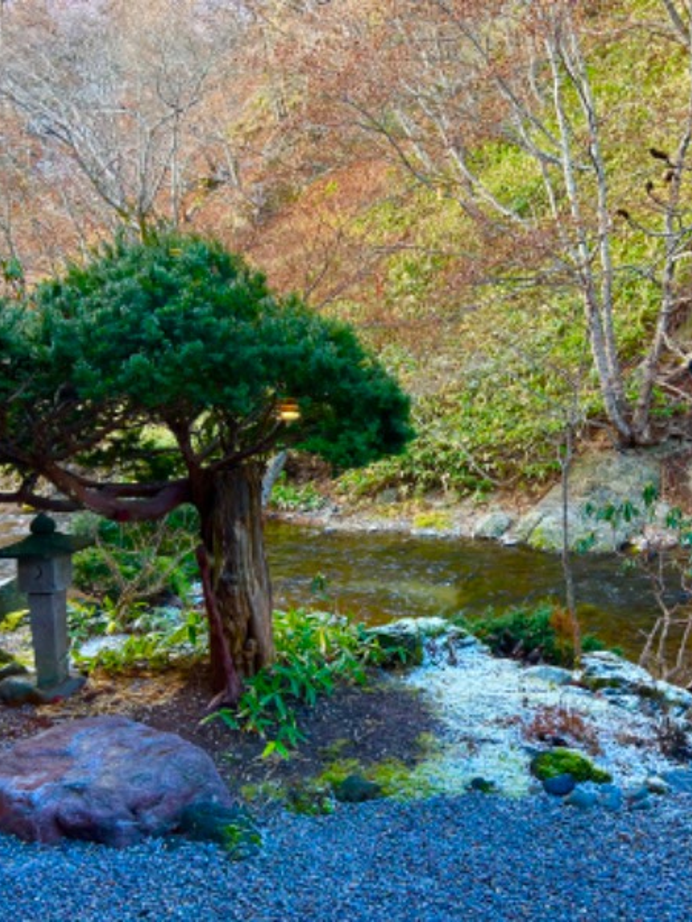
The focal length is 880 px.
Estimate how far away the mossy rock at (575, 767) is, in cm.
400.0
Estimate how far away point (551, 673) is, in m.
5.652
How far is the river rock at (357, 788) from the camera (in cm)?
383.4
